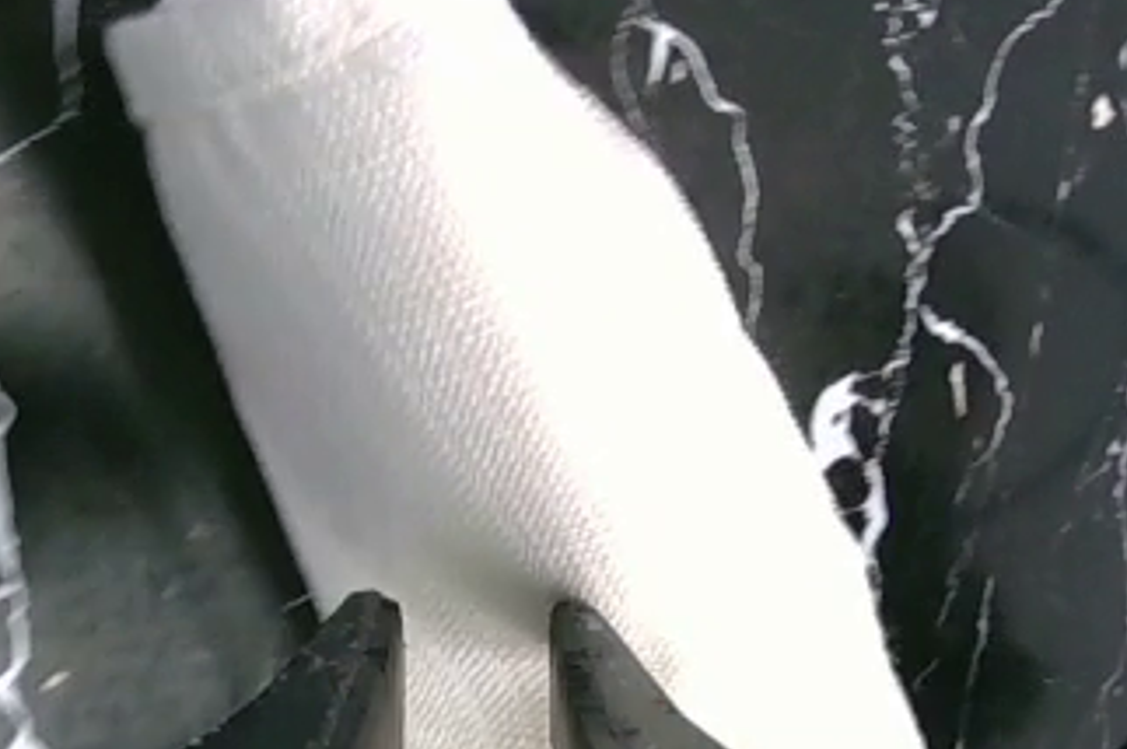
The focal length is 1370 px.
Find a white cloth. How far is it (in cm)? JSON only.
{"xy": [509, 404], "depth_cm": 15.7}
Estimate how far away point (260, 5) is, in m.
0.146
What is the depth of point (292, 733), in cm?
10.3
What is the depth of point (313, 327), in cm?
15.8
